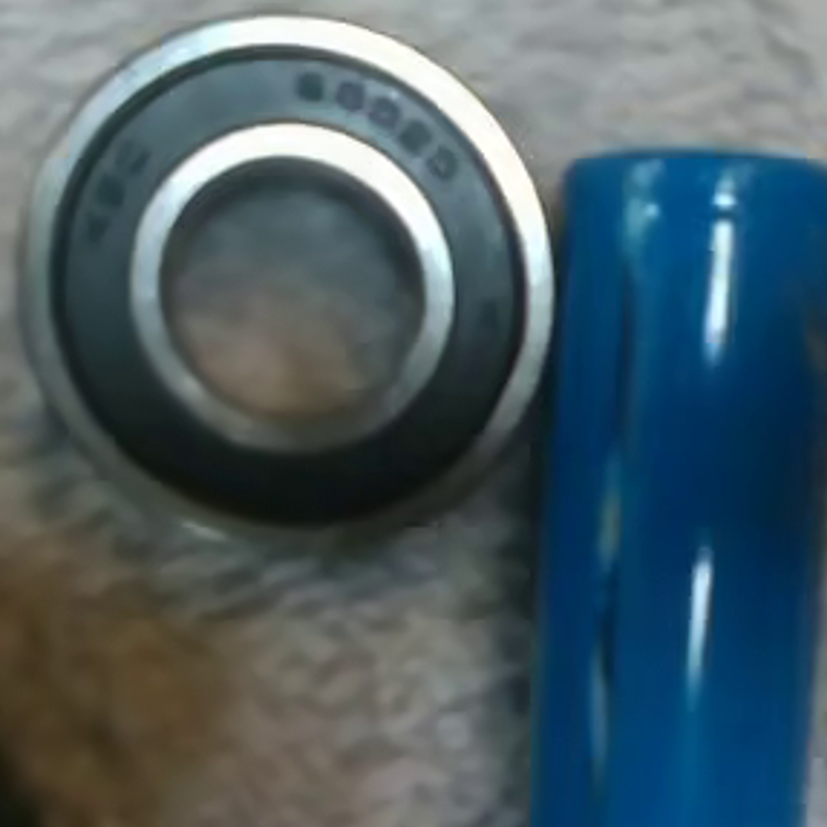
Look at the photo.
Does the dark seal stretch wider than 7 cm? no
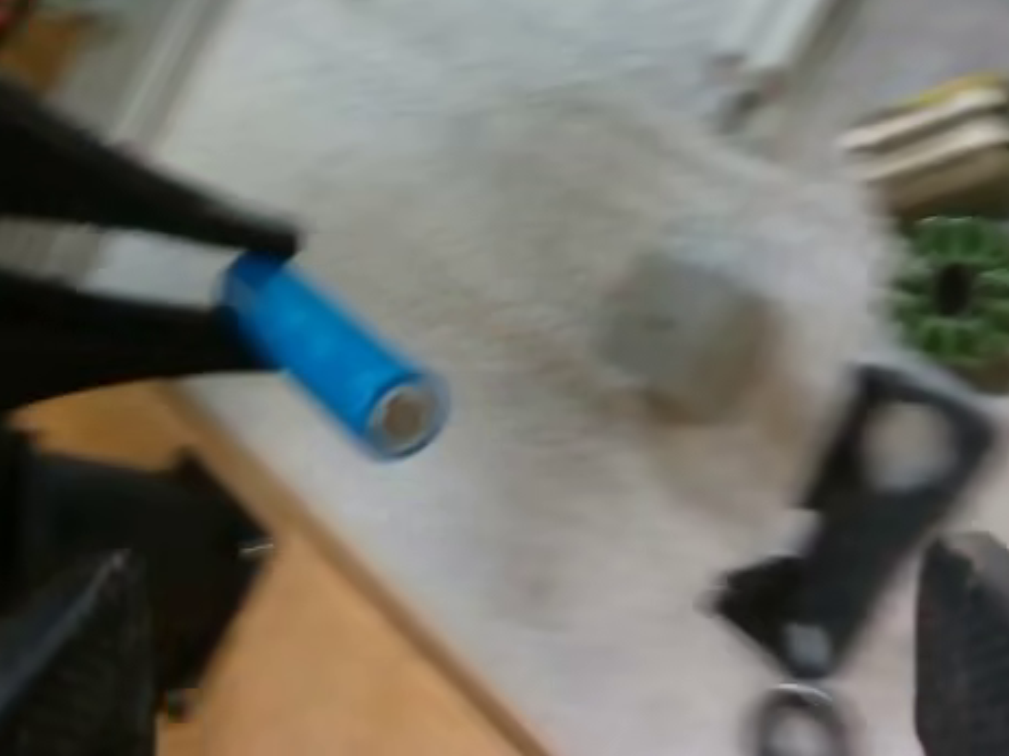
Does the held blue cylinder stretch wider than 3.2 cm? no
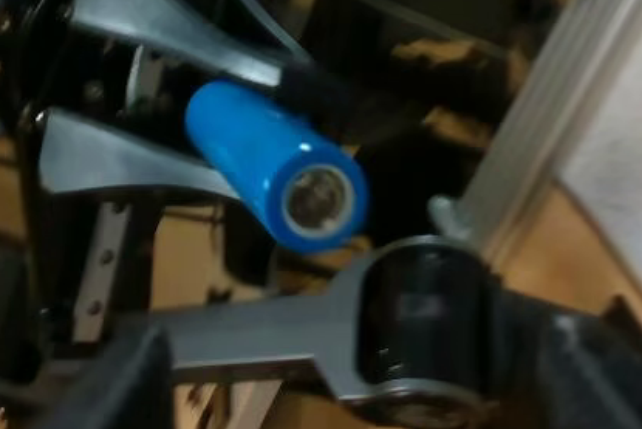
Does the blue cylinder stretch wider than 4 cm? no
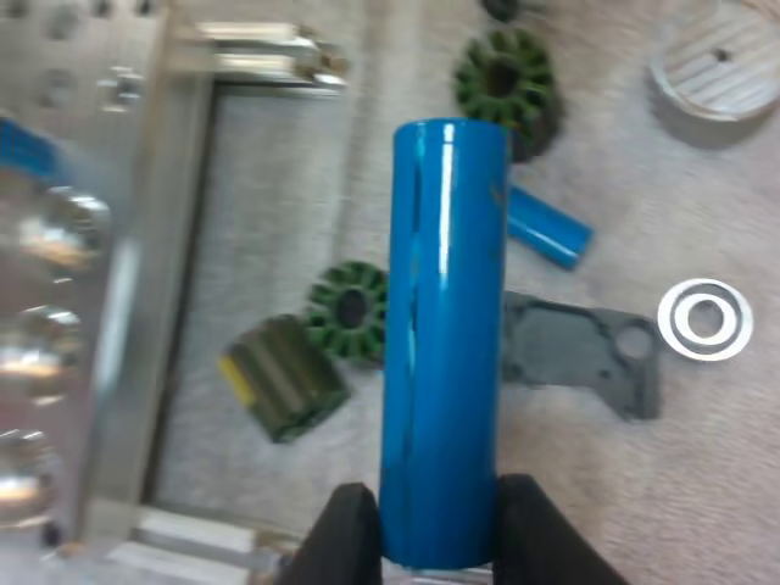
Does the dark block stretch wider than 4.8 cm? no
